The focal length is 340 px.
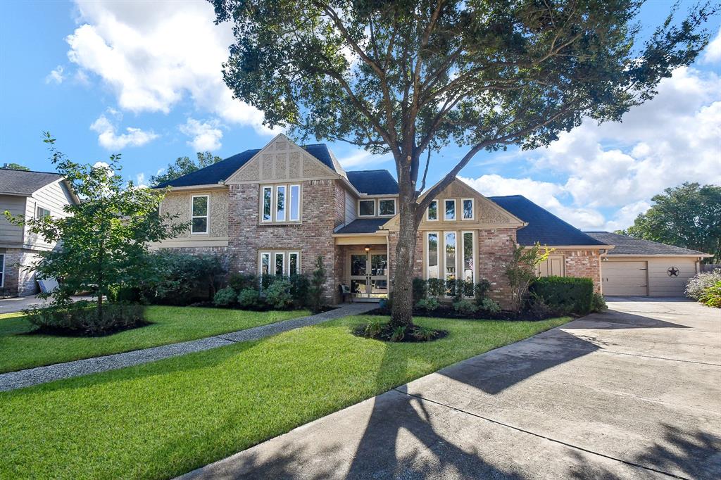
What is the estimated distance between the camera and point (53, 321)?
8469mm

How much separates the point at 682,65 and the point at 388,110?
7.20 m

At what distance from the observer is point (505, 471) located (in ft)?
8.93

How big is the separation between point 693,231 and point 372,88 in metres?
38.6

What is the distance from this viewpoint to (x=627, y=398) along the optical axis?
4.28 meters

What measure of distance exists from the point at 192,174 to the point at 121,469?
55.7 ft

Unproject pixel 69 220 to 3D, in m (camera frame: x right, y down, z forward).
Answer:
(-7.43, -0.49, 8.78)

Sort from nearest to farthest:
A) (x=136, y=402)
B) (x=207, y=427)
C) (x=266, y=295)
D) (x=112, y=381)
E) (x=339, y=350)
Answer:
(x=207, y=427) < (x=136, y=402) < (x=112, y=381) < (x=339, y=350) < (x=266, y=295)

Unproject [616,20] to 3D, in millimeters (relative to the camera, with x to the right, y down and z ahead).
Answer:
(5430, -4668, 7297)

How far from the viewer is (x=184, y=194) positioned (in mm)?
16453

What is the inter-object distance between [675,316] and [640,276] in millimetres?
10932

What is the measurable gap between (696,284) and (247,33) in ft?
77.2

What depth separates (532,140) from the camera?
12.0 metres

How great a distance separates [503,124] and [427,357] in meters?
9.01

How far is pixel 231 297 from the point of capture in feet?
43.8

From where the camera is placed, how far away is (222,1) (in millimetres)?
8664

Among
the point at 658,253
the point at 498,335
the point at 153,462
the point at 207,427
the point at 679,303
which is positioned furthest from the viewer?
the point at 658,253

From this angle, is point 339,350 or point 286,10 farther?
point 286,10

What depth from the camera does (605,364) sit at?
5777mm

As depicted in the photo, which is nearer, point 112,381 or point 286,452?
point 286,452

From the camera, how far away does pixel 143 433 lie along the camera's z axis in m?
3.34

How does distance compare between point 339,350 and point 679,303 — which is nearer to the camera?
point 339,350

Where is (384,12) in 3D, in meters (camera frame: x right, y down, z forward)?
(0.55, -5.30, 8.00)
